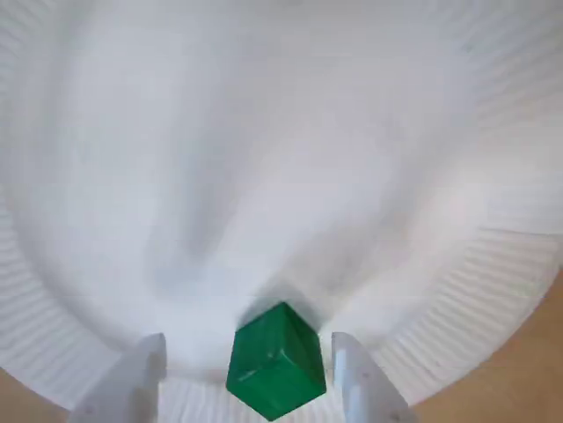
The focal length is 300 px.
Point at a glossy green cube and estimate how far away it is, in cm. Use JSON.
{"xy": [277, 359], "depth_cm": 9.6}
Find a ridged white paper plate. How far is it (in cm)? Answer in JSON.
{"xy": [263, 132], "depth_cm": 8.8}
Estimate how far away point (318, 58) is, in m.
0.08
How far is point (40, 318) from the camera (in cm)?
10.5
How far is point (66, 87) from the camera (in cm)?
8.0
